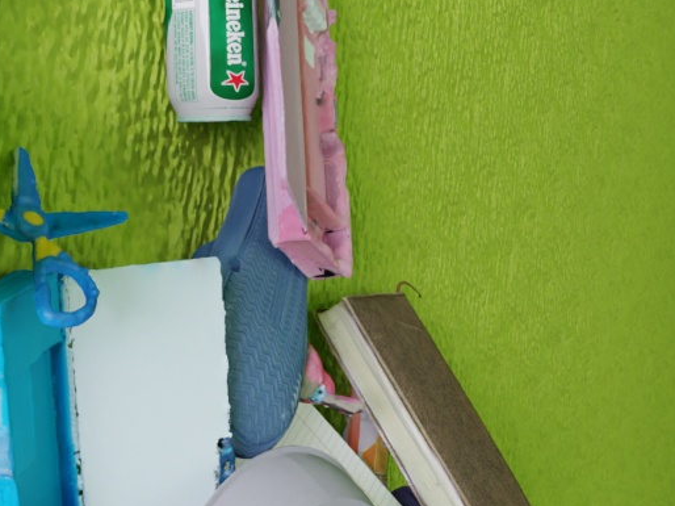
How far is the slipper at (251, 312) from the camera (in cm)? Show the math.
Edges: (235, 185), (283, 438)
Actual span across the view ≈ 15.6 cm
Apparent span = √((283 - 235)² + (438 - 185)²) = 258 px
Focal length ≈ 1210 px
Depth = focal length × actual span / apparent span = 1210 × 15.6 / 258 = 73.2 cm
